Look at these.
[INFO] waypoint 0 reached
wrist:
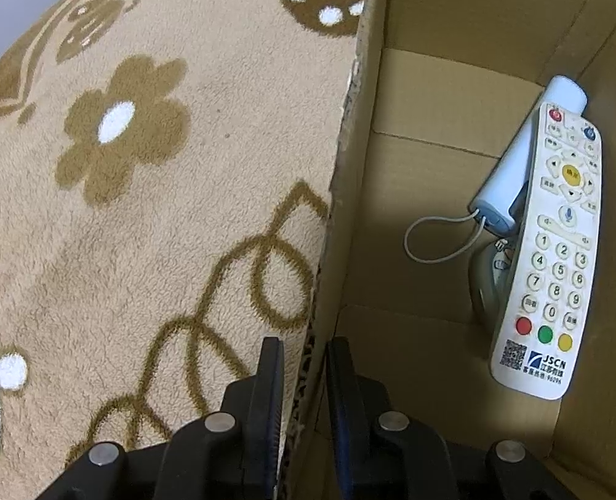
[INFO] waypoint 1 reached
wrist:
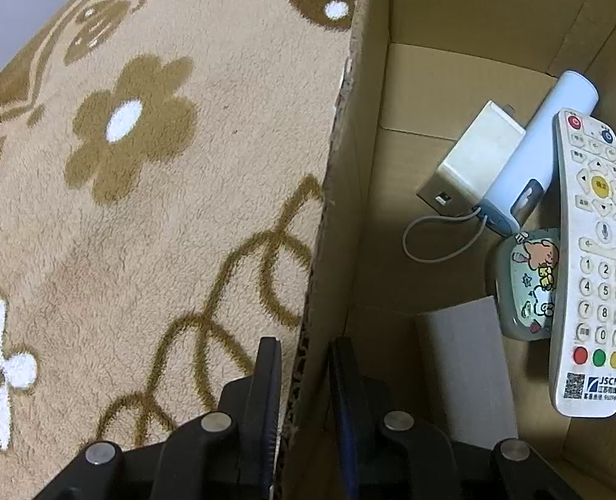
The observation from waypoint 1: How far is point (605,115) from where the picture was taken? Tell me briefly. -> Roughly 158 mm.
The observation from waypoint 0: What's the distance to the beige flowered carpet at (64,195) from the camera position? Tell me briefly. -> Close to 223 mm.
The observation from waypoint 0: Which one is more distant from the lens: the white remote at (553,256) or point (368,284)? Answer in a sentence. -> Point (368,284) is the more distant one.
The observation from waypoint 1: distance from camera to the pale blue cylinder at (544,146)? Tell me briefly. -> 159 mm, roughly.
